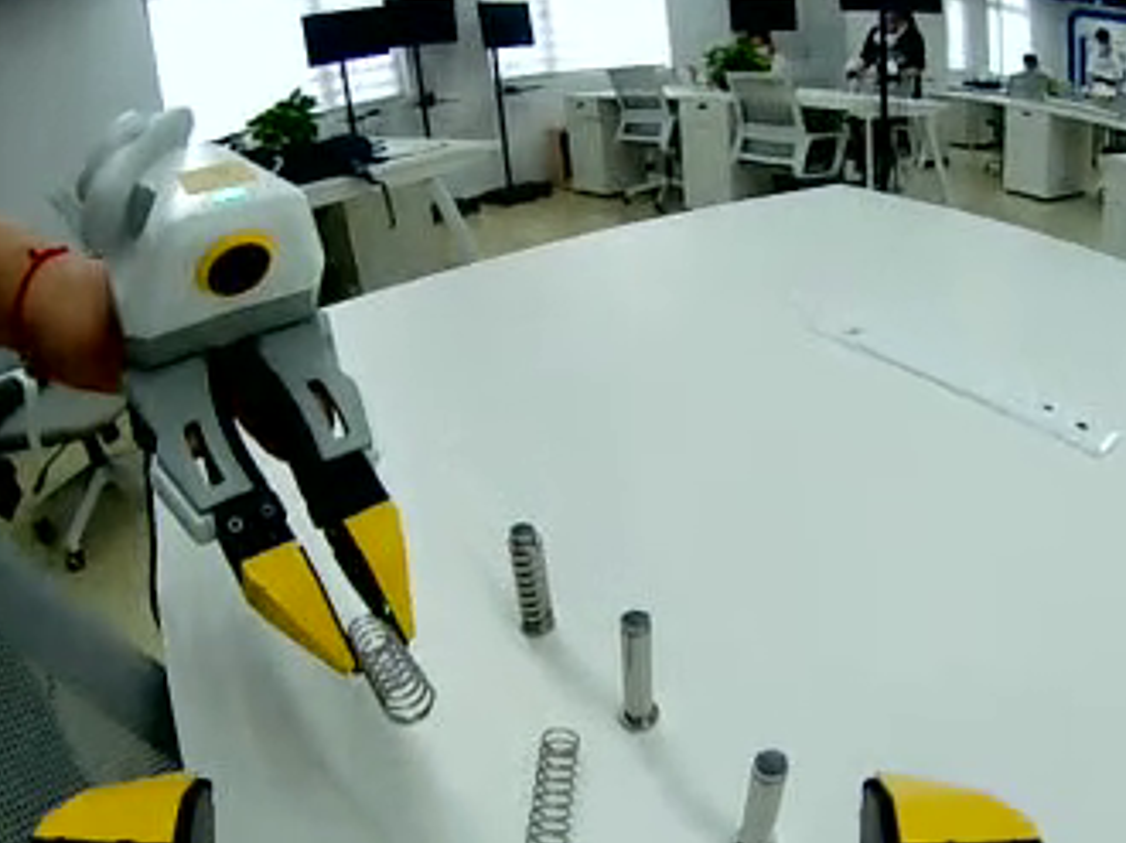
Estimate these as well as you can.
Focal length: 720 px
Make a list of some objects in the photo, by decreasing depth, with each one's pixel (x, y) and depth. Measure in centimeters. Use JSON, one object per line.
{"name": "black monitor", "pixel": [503, 25], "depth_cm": 431.0}
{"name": "gray mesh chair", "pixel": [646, 121], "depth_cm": 423.6}
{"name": "black monitor", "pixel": [363, 32], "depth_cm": 386.1}
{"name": "green potted plant", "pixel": [738, 52], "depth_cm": 380.7}
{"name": "gray mesh chair", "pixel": [772, 131], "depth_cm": 344.0}
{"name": "white office desk", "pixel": [404, 223], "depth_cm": 306.8}
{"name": "green potted plant", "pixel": [284, 127], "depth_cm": 275.9}
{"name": "metal bolt", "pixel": [639, 715], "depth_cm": 29.0}

